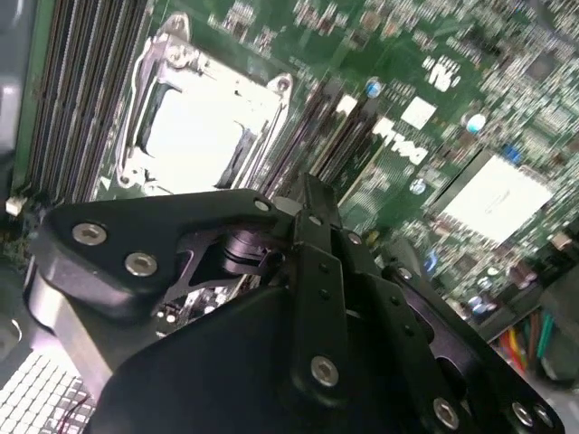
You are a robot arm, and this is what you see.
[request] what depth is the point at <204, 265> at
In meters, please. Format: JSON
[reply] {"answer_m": 0.108}
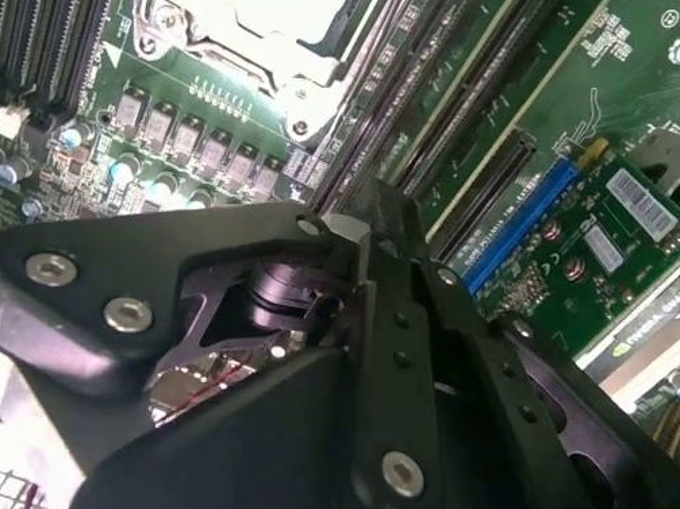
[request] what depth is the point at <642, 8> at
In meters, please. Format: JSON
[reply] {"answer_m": 0.157}
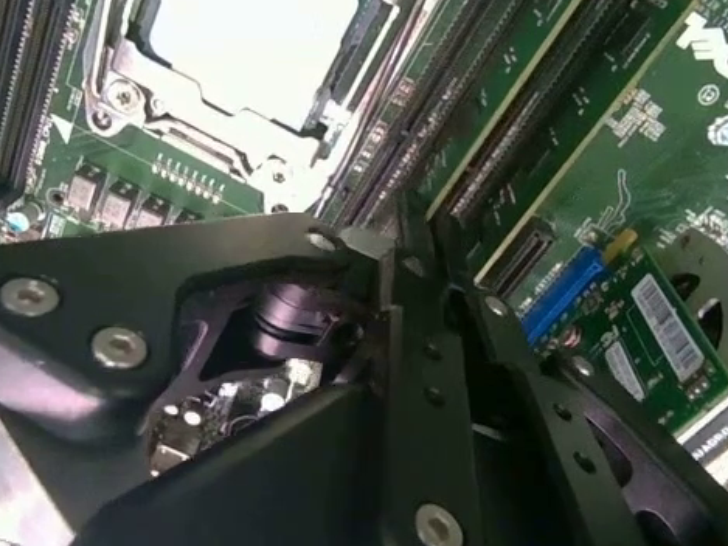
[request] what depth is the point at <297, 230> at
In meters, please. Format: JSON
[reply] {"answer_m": 0.118}
